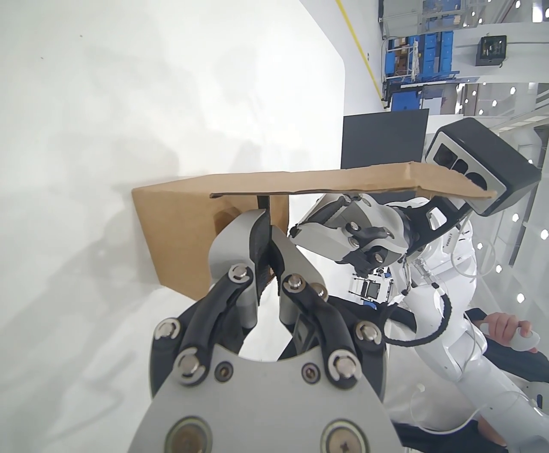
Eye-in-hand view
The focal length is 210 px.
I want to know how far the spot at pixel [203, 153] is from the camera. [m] It's roughly 0.185 m from the lens.
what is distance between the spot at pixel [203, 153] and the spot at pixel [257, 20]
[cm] About 17.2 cm apart.
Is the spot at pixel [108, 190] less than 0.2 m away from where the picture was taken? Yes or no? Yes.
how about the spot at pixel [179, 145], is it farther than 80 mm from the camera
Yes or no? Yes.
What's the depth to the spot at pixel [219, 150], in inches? Approximately 7.9 in.
